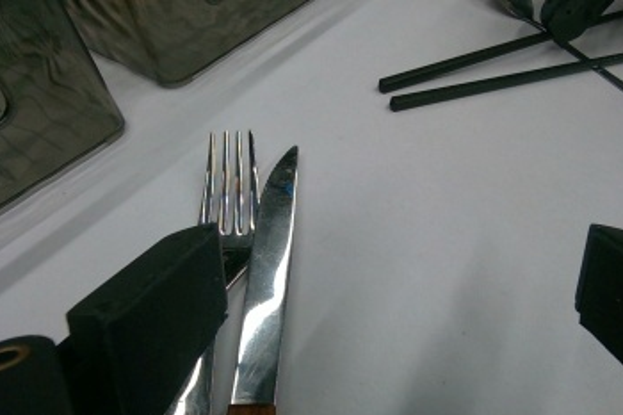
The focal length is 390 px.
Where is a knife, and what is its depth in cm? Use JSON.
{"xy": [255, 382], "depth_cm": 11.6}
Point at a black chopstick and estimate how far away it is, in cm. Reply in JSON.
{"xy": [406, 102], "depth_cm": 20.3}
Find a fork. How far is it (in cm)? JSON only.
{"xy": [228, 211], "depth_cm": 15.6}
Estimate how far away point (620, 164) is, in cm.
19.2
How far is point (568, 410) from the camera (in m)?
0.122
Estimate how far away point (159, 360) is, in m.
0.067
